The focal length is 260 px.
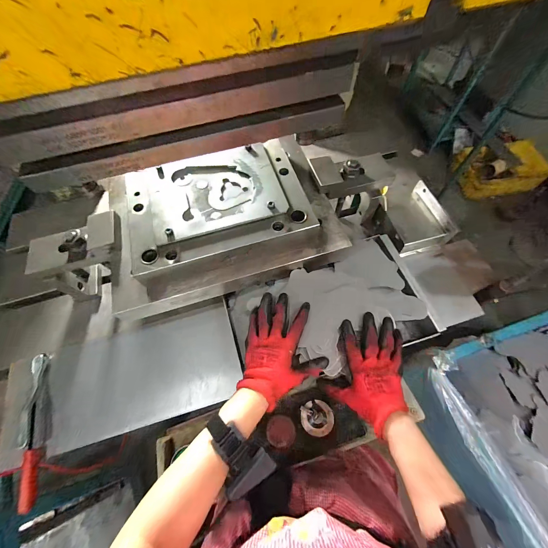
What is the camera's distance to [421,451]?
34.8cm

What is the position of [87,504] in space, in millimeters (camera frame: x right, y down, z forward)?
(-758, 938, 1060)

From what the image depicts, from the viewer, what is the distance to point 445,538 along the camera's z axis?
28.7 centimetres

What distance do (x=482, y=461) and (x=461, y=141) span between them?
2207mm

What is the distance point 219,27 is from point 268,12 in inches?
0.91

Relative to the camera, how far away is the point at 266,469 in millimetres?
339

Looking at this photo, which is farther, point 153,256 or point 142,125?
point 153,256

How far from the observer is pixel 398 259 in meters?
0.577

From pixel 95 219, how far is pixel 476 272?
869 millimetres

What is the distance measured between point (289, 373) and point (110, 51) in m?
0.394

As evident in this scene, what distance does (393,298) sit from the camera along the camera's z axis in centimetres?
51.8

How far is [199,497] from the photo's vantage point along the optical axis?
0.307m

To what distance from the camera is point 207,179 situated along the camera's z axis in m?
0.503

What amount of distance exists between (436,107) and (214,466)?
9.393ft

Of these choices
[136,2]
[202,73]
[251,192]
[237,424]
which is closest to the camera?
[136,2]

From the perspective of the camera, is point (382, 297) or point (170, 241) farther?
point (382, 297)

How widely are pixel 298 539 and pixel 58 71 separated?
367 mm

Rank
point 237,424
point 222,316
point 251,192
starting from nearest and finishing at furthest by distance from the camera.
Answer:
point 237,424, point 251,192, point 222,316

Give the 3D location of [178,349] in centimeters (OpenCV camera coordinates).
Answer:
(-20.8, 16.3, 56.5)

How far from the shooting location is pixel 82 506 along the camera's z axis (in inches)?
41.22

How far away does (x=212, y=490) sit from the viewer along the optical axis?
0.319m

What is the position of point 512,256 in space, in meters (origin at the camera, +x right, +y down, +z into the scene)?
(1.702, -0.128, 1.859)

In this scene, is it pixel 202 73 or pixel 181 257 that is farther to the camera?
pixel 181 257
